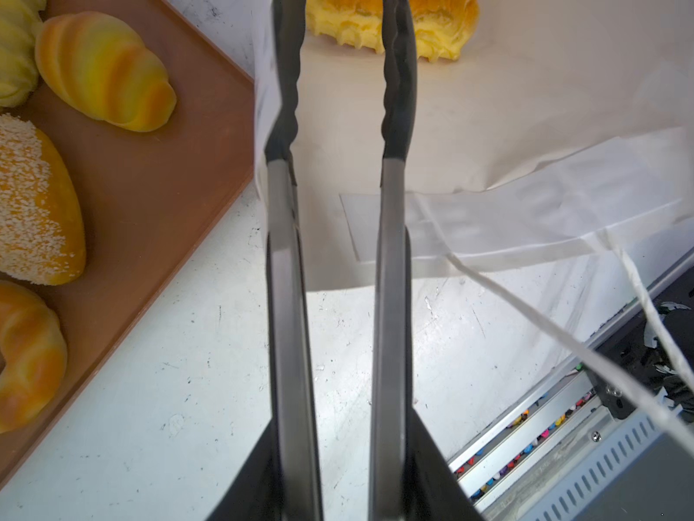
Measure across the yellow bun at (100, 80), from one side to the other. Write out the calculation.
Real span ≈ 6.8 cm
Opposite edges: (82, 112), (131, 28)
Apparent span = sqrt((131 - 82)^2 + (112 - 28)^2) = 97 px
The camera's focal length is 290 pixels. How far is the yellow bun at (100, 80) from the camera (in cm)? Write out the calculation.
Depth = focal length * real span / apparent span = 290 * 6.8 / 97 = 20.3 cm
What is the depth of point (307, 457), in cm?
6.9
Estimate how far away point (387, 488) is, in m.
0.069
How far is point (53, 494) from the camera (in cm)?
23.1
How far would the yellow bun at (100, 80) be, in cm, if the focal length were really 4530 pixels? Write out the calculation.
Depth = focal length * real span / apparent span = 4530 * 6.8 / 97 = 317.6 cm
